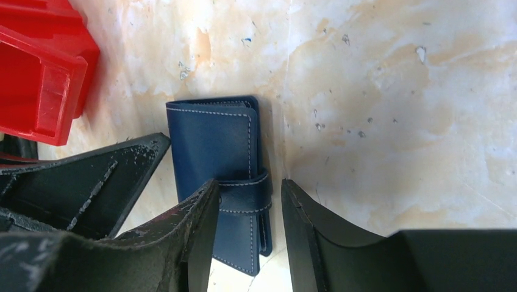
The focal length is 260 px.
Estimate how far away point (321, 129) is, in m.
0.132
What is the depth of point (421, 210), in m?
0.114
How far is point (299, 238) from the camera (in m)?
0.097
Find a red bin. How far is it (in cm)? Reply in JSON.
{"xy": [49, 48], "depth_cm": 19.4}
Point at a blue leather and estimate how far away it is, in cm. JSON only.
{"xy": [214, 125], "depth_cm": 15.7}
